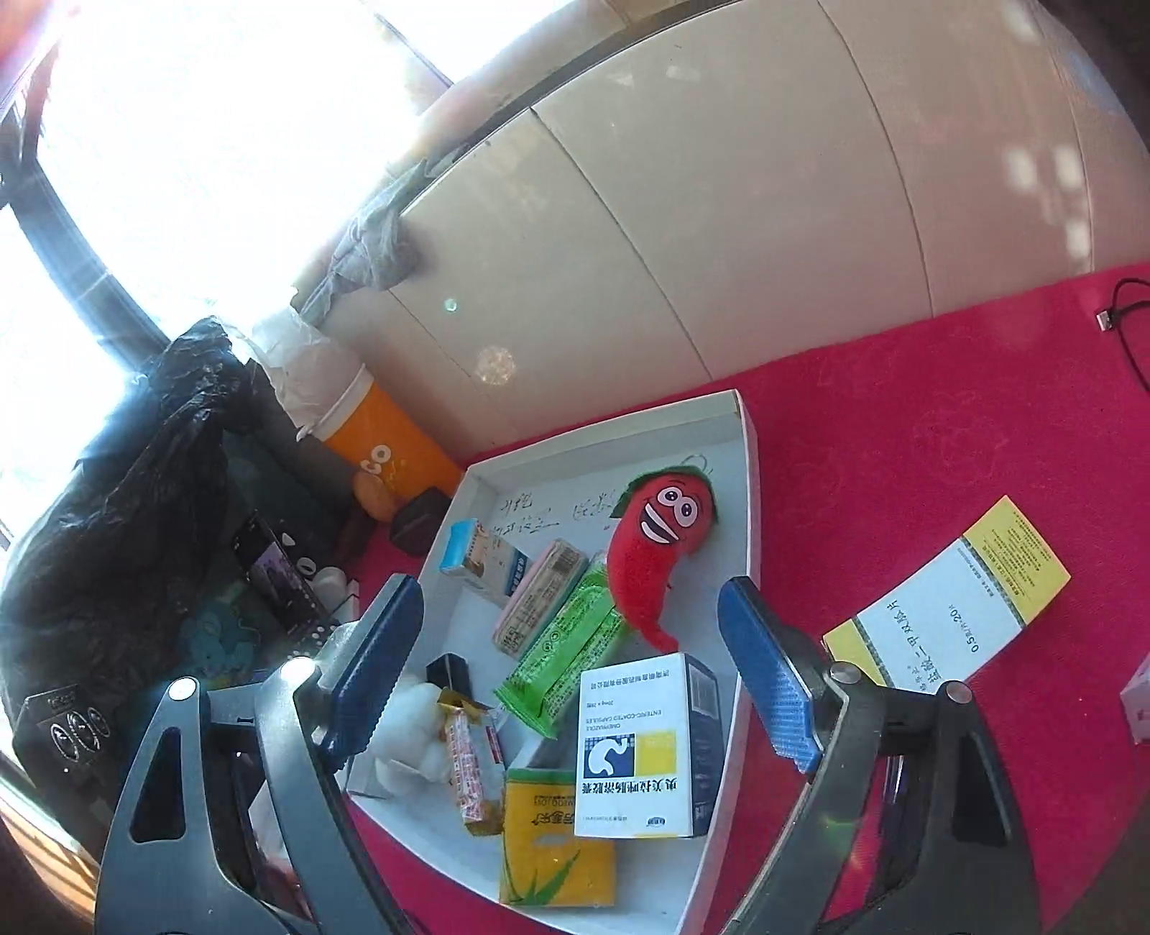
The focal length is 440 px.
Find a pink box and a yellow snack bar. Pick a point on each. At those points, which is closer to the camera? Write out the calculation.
Pink box: at (536, 605), depth: about 24.3 cm
Yellow snack bar: at (468, 756), depth: about 18.7 cm
Comparison: 18.7 < 24.3
Closer: yellow snack bar
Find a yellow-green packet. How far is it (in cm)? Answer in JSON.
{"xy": [558, 842], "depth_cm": 14.6}
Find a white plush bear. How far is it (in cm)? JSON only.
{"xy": [414, 727], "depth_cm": 20.9}
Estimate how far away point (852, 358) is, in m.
0.264
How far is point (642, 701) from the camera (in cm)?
16.2
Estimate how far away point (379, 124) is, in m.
0.359
